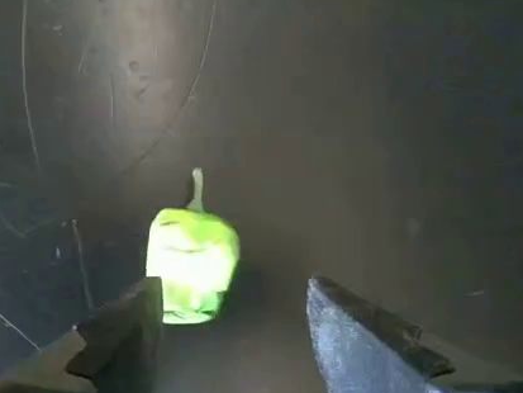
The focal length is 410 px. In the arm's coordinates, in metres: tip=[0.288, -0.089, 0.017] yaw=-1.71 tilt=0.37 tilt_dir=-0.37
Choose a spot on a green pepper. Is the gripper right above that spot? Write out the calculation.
Green pepper: pixel (193, 261)
Spot straight below the gripper: (228, 287)
Offset right in the picture ~ -0.012 m
Offset up in the picture ~ 0.009 m
Picture right, in the arm's axes = (cos(yaw), sin(yaw)) = (cos(-1.71), sin(-1.71)) = (-0.139, -0.990)
Picture up, in the arm's axes = (-sin(yaw), cos(yaw)) = (0.990, -0.139)
Move = offset right * picture right + offset up * picture up = -0.012 * (-0.139, -0.990) + 0.009 * (0.990, -0.139) = (0.011, 0.011) m
Goal = tip + move = (0.288, -0.089) + (0.011, 0.011) = (0.299, -0.078) m
Length of the move = sqrt(0.011**2 + 0.011**2) = 0.016 m
Lined up (within 0.02 m)? 0.016 < 0.02, so yes
